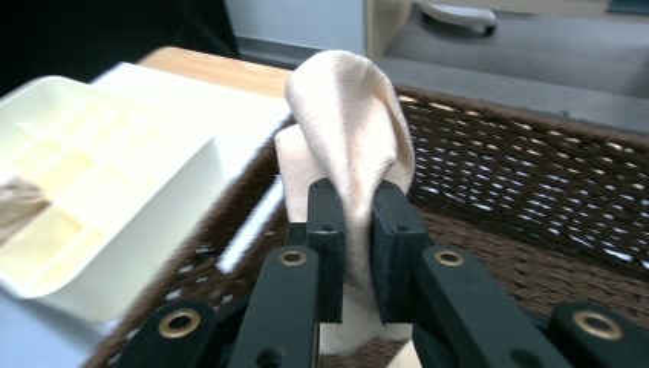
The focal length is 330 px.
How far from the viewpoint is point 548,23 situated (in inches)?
64.52

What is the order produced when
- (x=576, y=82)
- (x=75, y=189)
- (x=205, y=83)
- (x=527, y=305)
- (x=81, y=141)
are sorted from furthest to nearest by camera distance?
(x=576, y=82) > (x=205, y=83) > (x=81, y=141) > (x=75, y=189) > (x=527, y=305)

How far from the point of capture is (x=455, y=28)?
1.710 meters

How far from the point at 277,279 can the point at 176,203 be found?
10.40 inches

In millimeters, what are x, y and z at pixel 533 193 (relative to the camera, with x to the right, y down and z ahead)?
(166, 8, 262)

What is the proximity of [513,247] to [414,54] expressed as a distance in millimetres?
1499

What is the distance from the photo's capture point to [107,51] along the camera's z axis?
1203 mm

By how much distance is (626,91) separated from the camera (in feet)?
4.183

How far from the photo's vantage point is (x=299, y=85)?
10.4 centimetres

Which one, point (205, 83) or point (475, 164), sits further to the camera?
point (205, 83)

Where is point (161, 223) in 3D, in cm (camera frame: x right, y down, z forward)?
(-14.1, 3.4, 28.8)

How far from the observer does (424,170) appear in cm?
30.5

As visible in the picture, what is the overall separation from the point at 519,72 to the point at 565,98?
0.220 meters

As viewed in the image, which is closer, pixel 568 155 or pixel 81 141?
pixel 568 155

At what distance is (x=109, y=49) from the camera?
120.3 cm

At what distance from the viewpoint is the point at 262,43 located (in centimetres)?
166.6

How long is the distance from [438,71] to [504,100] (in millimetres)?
315

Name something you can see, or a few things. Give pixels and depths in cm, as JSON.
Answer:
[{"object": "beige cloth", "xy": [345, 115], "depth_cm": 10.2}]
